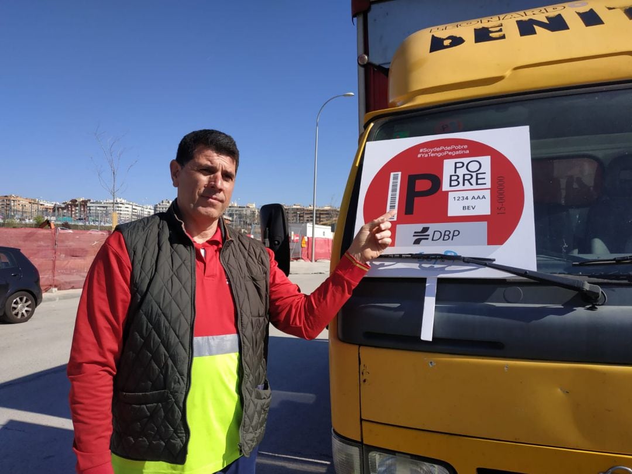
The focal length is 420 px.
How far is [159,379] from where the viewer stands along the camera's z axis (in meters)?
1.56

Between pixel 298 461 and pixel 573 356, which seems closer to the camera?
pixel 573 356

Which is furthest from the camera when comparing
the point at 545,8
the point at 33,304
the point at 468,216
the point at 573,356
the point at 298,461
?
the point at 33,304

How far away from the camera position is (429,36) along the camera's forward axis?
7.54ft

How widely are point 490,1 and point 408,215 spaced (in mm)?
1937

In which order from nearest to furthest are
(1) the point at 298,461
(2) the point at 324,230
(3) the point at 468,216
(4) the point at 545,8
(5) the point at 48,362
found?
1. (3) the point at 468,216
2. (4) the point at 545,8
3. (1) the point at 298,461
4. (5) the point at 48,362
5. (2) the point at 324,230

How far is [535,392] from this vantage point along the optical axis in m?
1.38

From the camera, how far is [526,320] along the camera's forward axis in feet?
4.69

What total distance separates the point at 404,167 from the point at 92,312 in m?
1.38

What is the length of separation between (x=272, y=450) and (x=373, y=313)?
8.36ft

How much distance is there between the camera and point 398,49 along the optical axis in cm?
240

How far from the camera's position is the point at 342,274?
1726 millimetres

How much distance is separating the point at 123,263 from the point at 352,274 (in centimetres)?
88

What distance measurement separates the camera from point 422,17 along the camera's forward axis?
2863mm

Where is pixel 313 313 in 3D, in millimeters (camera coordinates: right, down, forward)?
(-12, 348, 1898)

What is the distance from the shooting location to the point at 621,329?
1337 mm

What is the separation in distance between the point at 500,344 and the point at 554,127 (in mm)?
1048

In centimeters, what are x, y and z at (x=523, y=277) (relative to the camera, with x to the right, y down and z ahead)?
(74, 15, 151)

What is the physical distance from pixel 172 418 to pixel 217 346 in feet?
0.98

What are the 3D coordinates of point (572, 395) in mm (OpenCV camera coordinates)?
(821, 506, 1345)

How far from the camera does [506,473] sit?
1.44 metres

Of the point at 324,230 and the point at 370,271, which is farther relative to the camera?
the point at 324,230

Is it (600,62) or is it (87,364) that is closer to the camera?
(87,364)
